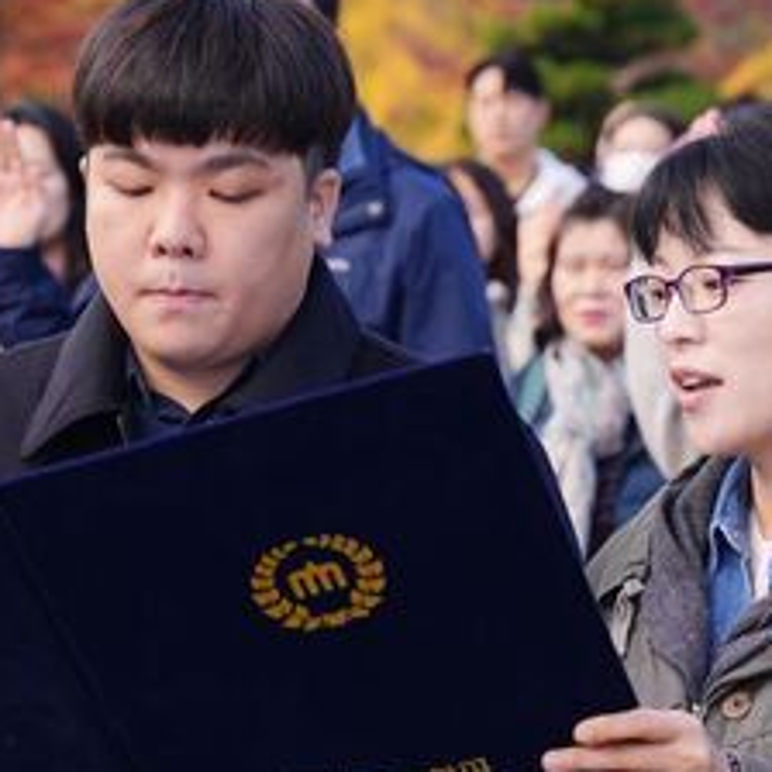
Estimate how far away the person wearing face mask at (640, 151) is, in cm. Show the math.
Edge pixels: (661, 106), (598, 184)
Actual size ≈ 32.8 cm
Apparent size = sqrt((661 - 598)^2 + (184 - 106)^2) = 100 px
Focal length ≈ 2900 px
Distance = focal length * actual size / apparent size = 2900 * 32.8 / 100 = 951.2 cm
